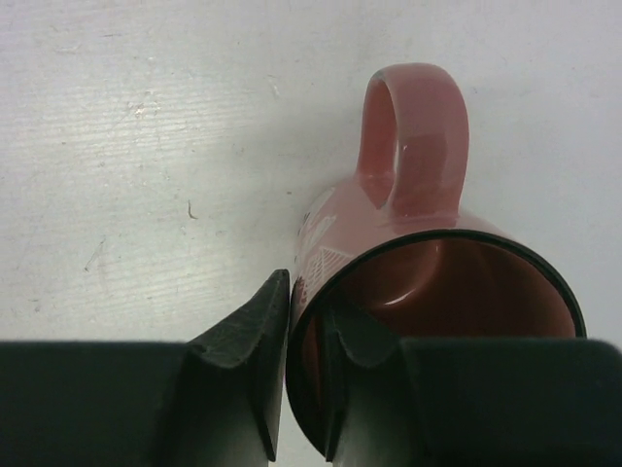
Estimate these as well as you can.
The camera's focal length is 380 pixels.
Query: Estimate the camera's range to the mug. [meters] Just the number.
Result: 0.102
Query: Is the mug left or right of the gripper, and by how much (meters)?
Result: right: 0.024
